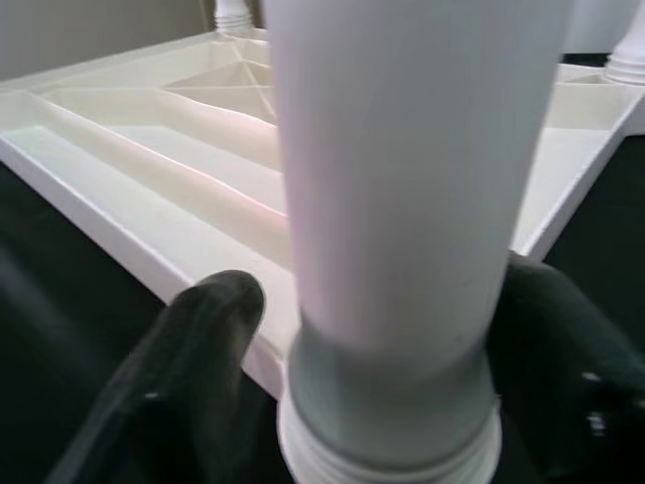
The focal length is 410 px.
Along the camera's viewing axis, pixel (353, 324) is six centimetres out.
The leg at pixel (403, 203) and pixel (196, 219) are seventeen centimetres apart.
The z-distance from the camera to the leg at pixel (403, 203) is five centimetres.
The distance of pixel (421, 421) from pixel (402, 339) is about two centimetres.
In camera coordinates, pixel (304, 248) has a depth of seven centimetres.
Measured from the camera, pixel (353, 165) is five centimetres away.
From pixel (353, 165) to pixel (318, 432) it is five centimetres.
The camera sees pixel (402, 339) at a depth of six centimetres.
